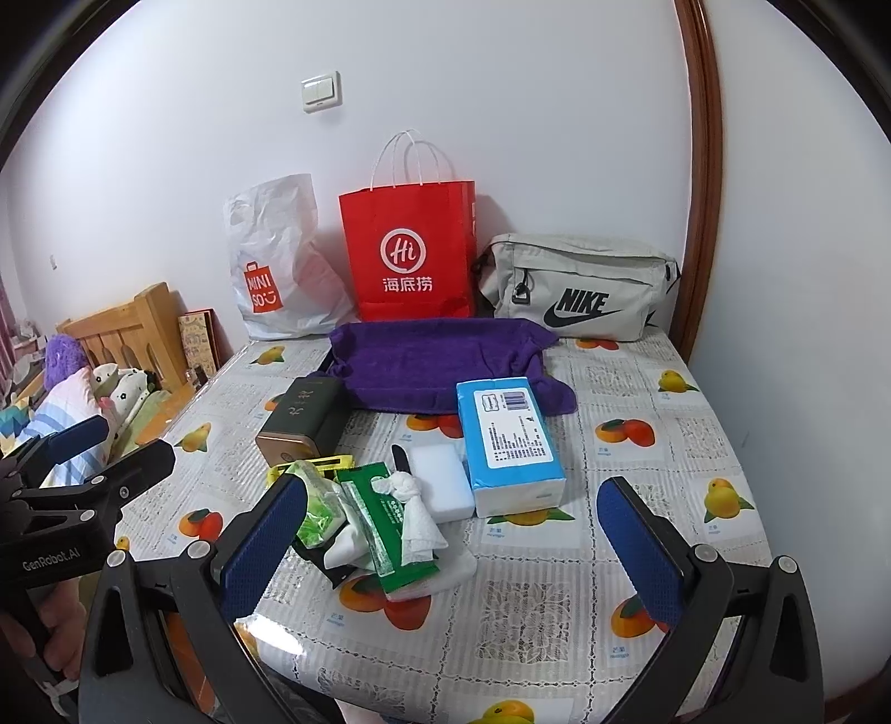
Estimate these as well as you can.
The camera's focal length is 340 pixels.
**Please state which is smaller in reality, the blue tissue pack or the grey Nike bag near (573,285). Format: JSON**
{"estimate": "blue tissue pack"}

**does moving the blue tissue pack to the grey Nike bag near (573,285) mean bringing it closer to the camera or farther from the camera? Format: JSON**
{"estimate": "farther"}

**Toward the white tissue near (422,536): must the grey Nike bag near (573,285) shift left or right in the frame? Format: JSON**
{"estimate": "left"}

**In this photo, which way must the grey Nike bag near (573,285) travel vertically to reach the blue tissue pack: up or down? Format: JSON**
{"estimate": "down"}

**Tell me the move, in the camera's own directions (left/right, up/down, forward/back), that brings the blue tissue pack near (515,468) to where the white tissue near (422,536) is. Answer in millimeters. No need to be exact. Use signs: + is left and down and forward. Format: JSON**
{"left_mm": 84, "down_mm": 52, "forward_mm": -36}

